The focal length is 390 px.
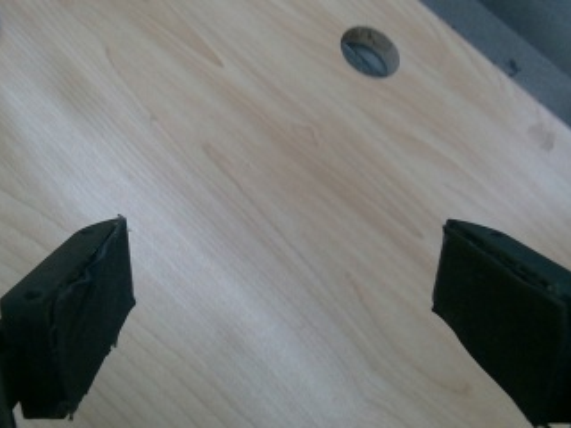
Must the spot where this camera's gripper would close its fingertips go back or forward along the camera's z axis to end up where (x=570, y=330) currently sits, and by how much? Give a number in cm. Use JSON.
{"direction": "back", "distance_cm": 4.8}

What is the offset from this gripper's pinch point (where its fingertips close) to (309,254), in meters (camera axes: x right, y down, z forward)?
(0.016, 0.018, 0.123)

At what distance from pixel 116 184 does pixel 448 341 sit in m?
0.219

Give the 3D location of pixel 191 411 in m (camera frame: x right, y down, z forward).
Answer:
(-0.047, 0.098, 0.189)

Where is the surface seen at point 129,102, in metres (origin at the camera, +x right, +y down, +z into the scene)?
(-0.096, -0.068, 0.230)

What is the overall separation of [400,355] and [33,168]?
234 mm

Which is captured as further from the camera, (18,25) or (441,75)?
(441,75)

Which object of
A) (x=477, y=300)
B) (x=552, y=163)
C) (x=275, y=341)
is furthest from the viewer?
(x=552, y=163)

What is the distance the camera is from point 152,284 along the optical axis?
201mm

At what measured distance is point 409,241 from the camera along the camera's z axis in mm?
260

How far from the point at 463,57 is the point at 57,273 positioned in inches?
13.96

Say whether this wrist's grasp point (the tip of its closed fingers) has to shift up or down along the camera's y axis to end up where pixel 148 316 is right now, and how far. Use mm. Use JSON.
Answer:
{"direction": "down", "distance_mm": 47}

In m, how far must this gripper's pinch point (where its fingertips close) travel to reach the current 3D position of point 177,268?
0.114

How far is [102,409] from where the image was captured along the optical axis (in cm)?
17.6

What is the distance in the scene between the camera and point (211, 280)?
8.34 inches

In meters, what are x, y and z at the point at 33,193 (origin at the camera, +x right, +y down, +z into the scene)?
(-0.135, -0.011, 0.195)

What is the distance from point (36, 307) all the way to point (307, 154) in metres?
0.214

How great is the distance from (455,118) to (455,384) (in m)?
0.190

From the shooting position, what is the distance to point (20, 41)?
0.220m

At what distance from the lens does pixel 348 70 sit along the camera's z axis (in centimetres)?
29.2

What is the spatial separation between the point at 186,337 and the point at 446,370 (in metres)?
0.155

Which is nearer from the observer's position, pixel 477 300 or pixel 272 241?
pixel 477 300

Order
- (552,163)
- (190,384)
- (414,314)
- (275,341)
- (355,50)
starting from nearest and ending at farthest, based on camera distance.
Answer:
(190,384), (275,341), (414,314), (355,50), (552,163)

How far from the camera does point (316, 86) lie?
278 millimetres

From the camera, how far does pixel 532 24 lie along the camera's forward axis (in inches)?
55.65

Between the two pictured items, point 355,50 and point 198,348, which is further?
point 355,50

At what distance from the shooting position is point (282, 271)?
0.743 feet
